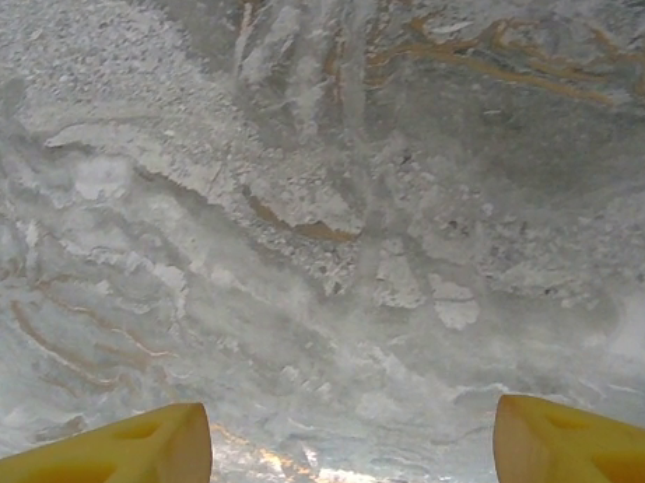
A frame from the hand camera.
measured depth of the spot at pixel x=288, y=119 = 16.5 cm.
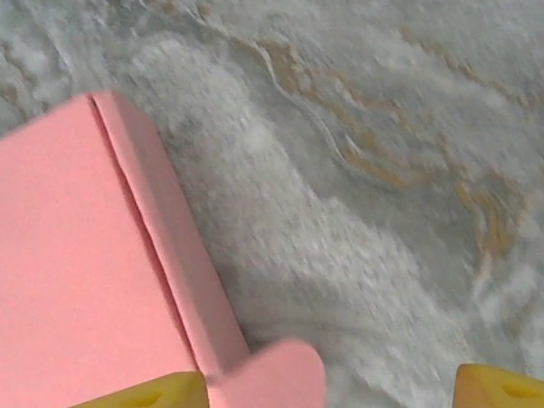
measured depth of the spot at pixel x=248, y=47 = 21.8 cm.
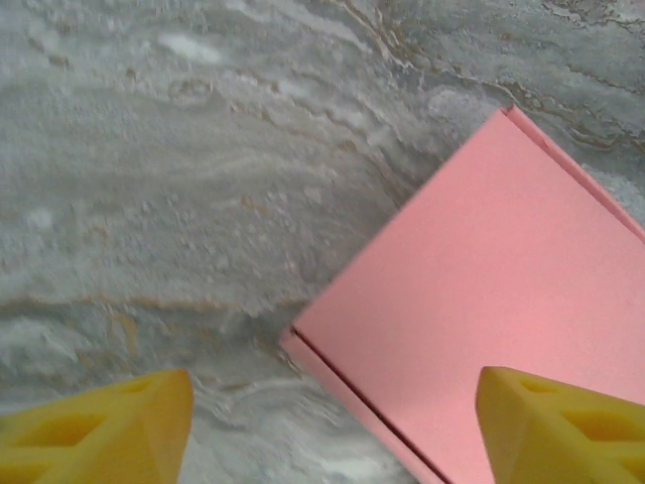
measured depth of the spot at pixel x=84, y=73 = 19.6 cm.
